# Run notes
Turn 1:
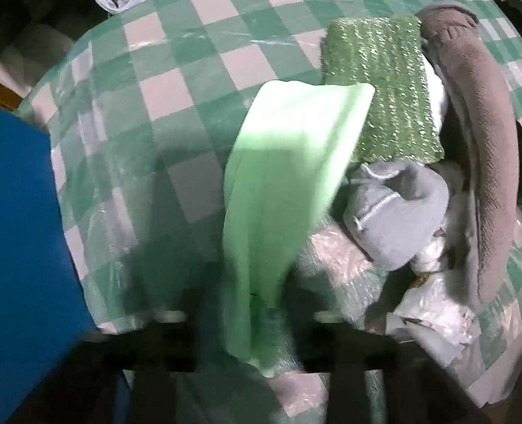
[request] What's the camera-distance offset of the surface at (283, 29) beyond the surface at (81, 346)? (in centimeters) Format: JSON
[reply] {"result_cm": 9.8}
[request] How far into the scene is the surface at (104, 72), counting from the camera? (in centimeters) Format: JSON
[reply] {"result_cm": 13.8}
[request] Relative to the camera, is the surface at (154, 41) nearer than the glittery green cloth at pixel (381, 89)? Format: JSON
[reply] {"result": false}
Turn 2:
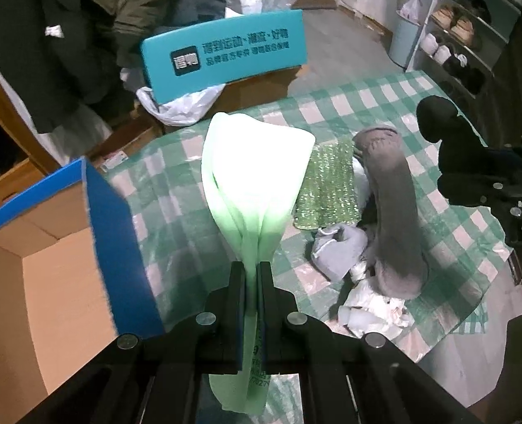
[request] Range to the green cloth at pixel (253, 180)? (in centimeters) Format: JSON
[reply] {"result_cm": 13.9}
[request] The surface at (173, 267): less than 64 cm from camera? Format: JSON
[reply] {"result": true}
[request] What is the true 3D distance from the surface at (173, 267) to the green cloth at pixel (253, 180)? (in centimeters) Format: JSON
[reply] {"result_cm": 16.6}
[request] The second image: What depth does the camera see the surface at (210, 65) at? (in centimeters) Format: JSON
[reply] {"result_cm": 41.9}
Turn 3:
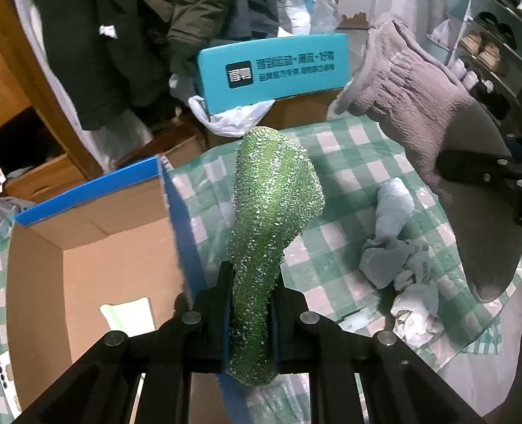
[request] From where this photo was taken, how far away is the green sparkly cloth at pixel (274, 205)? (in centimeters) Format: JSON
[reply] {"result_cm": 10.0}
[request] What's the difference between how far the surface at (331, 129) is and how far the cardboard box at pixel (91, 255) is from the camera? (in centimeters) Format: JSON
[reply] {"result_cm": 8.0}
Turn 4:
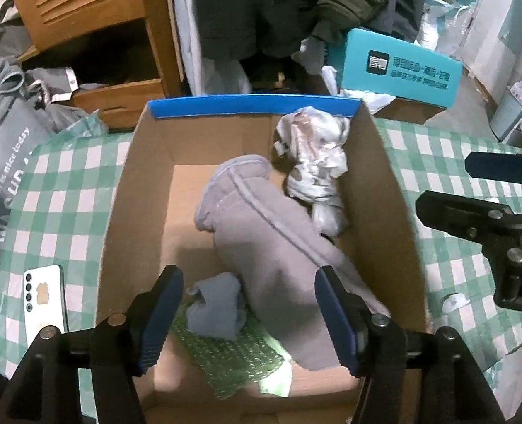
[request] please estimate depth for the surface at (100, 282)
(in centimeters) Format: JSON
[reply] {"result_cm": 14.6}
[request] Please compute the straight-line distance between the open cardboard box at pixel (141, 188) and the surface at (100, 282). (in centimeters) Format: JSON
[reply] {"result_cm": 10.5}
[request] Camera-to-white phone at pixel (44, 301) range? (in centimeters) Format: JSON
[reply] {"result_cm": 22.4}
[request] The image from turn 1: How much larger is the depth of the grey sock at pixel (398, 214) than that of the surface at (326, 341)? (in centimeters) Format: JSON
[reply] {"result_cm": 3.2}
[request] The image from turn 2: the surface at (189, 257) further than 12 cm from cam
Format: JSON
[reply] {"result": true}
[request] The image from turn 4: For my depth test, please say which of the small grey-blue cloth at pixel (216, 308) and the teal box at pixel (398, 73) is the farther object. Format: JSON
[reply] {"result": "teal box"}
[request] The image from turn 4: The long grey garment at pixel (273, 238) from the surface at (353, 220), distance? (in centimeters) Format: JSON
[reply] {"result_cm": 11.4}
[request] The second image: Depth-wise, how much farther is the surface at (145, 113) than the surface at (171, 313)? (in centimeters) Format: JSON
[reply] {"result_cm": 42.0}
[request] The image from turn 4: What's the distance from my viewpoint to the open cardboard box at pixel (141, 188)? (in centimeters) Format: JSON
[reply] {"result_cm": 22.2}
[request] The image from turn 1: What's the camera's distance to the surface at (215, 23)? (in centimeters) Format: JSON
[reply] {"result_cm": 15.3}
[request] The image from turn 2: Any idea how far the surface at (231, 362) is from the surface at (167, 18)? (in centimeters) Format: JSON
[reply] {"result_cm": 52.8}
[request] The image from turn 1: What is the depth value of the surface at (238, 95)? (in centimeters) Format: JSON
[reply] {"result_cm": 15.1}
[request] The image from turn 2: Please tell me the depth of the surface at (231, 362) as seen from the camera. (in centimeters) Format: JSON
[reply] {"result_cm": 6.3}
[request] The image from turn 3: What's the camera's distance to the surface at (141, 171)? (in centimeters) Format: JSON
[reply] {"result_cm": 23.3}
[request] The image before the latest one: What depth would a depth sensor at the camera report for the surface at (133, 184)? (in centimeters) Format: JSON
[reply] {"result_cm": 24.4}
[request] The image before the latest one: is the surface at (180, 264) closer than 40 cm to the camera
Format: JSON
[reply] {"result": true}
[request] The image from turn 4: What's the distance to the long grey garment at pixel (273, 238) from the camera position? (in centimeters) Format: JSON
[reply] {"result_cm": 20.8}
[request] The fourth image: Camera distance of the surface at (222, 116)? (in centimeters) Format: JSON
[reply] {"result_cm": 24.6}
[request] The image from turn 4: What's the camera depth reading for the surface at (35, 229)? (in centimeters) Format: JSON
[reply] {"result_cm": 26.7}
